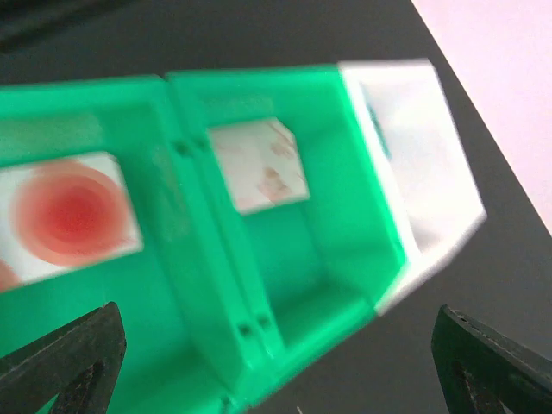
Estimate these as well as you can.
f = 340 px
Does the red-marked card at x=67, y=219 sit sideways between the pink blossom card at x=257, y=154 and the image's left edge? yes
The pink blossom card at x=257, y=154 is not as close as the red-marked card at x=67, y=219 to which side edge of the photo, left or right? left
